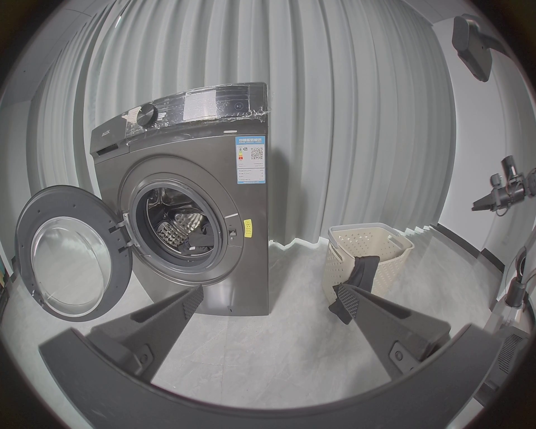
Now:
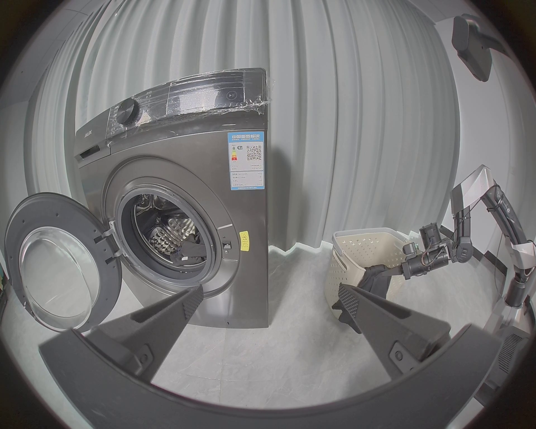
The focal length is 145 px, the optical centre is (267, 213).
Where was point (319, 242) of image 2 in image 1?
[317, 237]
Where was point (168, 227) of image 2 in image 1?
[175, 222]
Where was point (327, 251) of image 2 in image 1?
[324, 246]
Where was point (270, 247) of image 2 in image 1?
[270, 242]
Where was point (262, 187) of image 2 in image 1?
[264, 182]
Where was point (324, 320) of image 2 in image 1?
[321, 309]
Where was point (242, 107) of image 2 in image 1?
[247, 116]
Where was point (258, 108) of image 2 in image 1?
[260, 117]
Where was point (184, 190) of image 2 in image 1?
[197, 184]
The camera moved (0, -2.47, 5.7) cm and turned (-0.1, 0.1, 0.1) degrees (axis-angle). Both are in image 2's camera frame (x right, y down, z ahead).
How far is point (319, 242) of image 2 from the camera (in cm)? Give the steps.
Same point in image 1: (317, 237)
Lens distortion: small
Without the rotation = (317, 237) rotated by (0.1, -0.1, -0.1) degrees = (317, 237)
Parallax in y = 237 − 242 = -5 px, too small to triangulate
Depth ≈ 101.4 cm
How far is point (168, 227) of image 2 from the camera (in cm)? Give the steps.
Same point in image 1: (175, 222)
Lens distortion: too large to triangulate
Depth ≈ 64.3 cm
